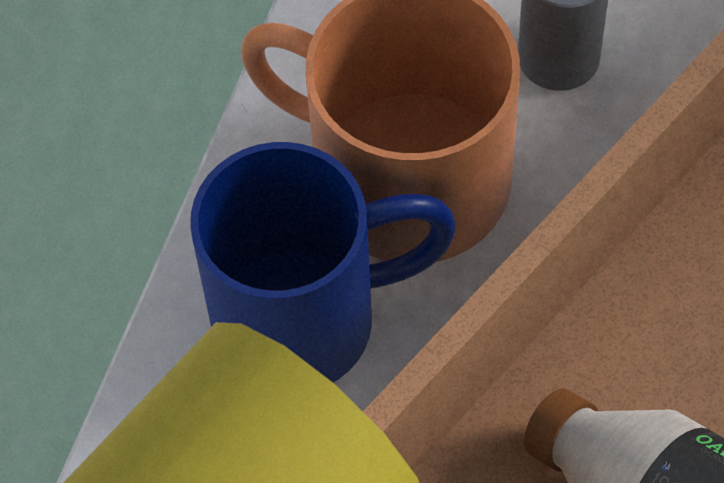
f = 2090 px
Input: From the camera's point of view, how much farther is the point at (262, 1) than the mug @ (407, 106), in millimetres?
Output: 811 mm
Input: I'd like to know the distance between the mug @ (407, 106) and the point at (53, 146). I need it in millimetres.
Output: 479 mm
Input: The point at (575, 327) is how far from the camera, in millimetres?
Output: 864 mm
